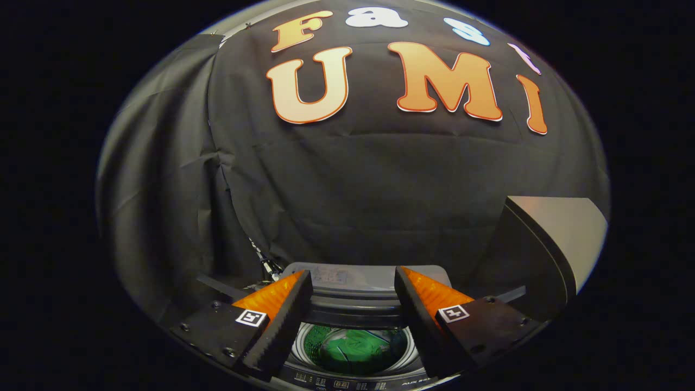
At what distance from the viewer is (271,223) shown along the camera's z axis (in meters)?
0.731

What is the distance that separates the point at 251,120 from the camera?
52.3 centimetres

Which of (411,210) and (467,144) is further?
(411,210)

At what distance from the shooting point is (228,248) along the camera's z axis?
0.591 m

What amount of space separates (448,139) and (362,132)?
27.1 centimetres

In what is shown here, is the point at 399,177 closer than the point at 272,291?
No

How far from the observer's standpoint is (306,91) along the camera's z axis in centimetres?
45.1

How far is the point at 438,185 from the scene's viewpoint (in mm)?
528

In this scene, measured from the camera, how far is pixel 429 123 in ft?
1.445

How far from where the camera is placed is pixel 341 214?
0.655 m

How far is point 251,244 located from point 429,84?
980 millimetres

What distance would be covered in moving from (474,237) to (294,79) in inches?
38.21

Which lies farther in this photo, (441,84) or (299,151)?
(299,151)

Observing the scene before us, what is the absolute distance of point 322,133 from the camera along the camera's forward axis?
52.3 centimetres

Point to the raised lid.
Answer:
(369, 277)

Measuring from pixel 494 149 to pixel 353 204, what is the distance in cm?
56.1

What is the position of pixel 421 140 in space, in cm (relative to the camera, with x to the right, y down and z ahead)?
(20.7, -20.1, 47.3)

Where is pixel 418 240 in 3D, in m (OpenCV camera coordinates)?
(0.260, 0.190, 0.639)

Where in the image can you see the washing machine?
(353, 374)
